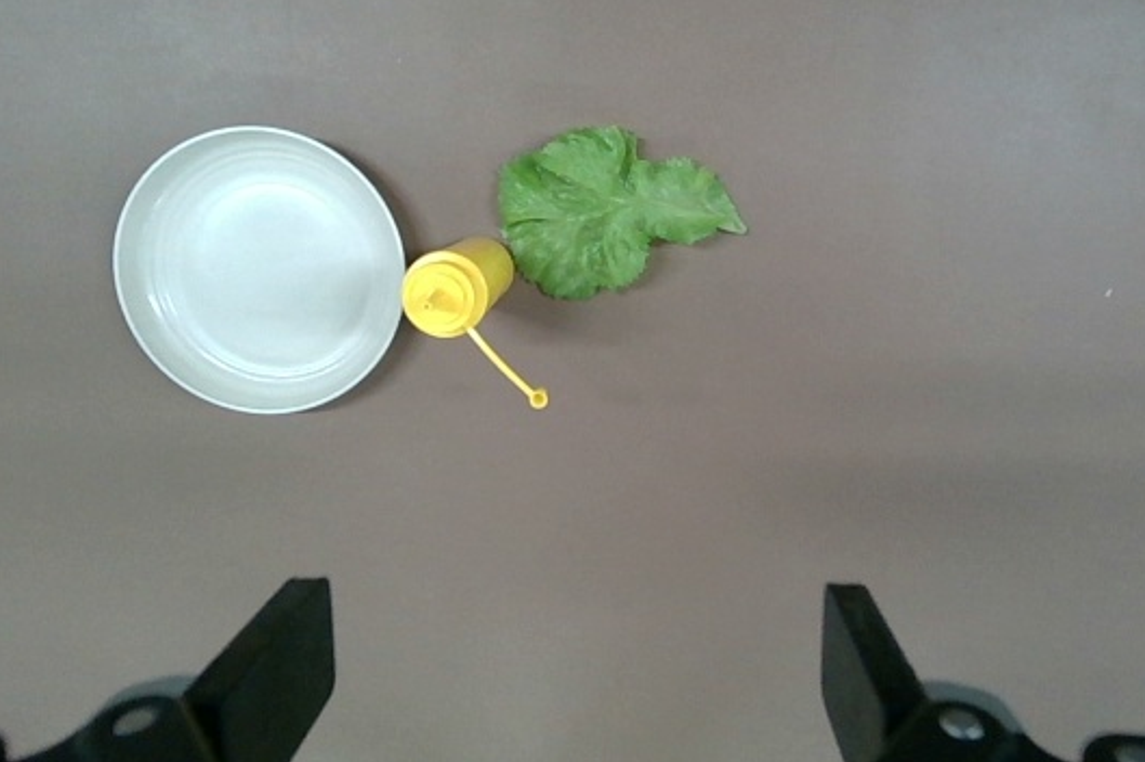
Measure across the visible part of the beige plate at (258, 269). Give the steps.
Physical span ≈ 19.9 cm
Edges: (243, 410), (272, 127)
Span in the image = √((272 − 243)² + (410 − 127)²) = 284 px
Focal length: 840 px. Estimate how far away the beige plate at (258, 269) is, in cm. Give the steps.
Distance from the camera = focal length × physical span / span in the image = 840 × 19.9 / 284 = 58.9 cm
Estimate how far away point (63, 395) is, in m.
0.606
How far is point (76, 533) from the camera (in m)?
0.622
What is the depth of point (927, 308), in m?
0.611
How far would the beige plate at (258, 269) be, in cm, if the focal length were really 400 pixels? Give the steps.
Distance from the camera = focal length × physical span / span in the image = 400 × 19.9 / 284 = 28.0 cm
